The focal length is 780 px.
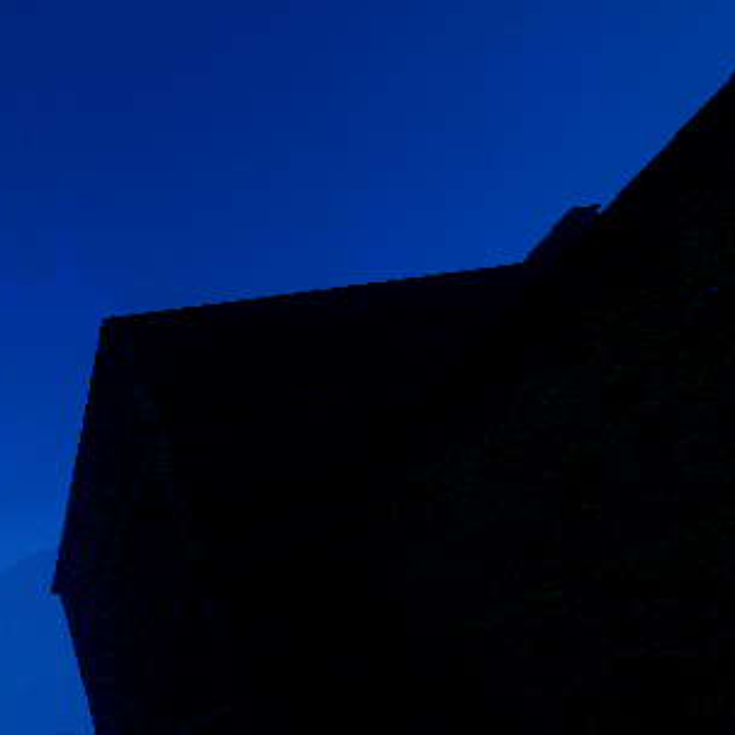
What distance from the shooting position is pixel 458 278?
627 inches

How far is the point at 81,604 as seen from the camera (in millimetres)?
21037

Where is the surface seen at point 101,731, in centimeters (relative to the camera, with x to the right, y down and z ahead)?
(-788, 1086, 2165)

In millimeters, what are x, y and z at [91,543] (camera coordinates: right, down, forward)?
(-6674, 4330, 17963)

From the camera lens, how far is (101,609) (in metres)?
18.4

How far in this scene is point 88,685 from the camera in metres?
22.7

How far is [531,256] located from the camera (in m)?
20.8

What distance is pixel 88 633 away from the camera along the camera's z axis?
20.8 m

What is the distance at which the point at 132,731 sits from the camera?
57.5ft

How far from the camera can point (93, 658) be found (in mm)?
20896

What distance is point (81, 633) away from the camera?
22005 mm
